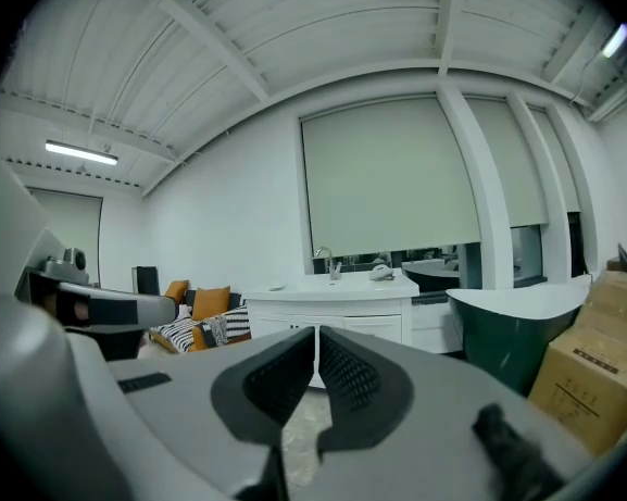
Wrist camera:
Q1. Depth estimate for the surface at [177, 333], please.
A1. I'd estimate 1.202 meters.

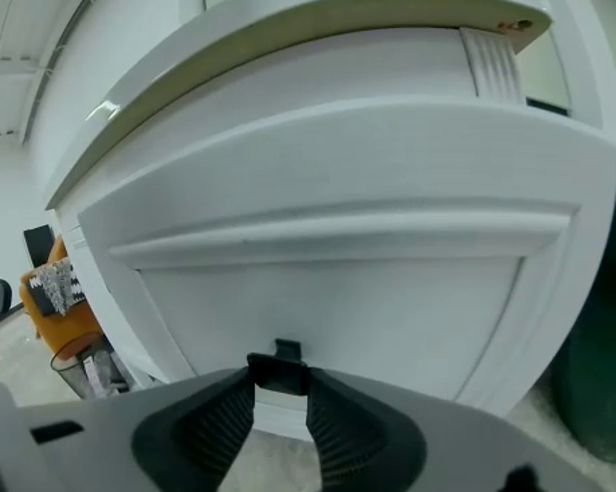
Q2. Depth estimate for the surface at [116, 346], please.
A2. I'd estimate 0.482 meters.

